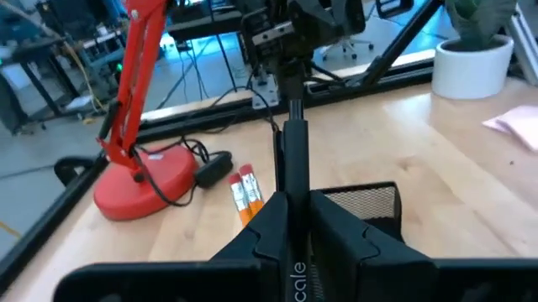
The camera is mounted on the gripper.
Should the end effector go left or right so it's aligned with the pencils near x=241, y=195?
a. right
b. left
b
